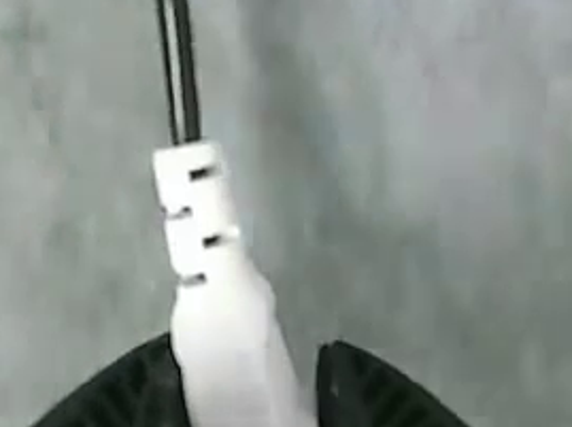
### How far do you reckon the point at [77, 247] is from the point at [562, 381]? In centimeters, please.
7.4 cm

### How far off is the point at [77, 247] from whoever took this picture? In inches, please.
5.2 in

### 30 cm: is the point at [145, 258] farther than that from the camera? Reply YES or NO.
NO

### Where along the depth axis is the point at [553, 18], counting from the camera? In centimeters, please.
12.6 cm

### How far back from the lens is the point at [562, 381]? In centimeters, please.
14.5 cm

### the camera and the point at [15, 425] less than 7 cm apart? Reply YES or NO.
NO

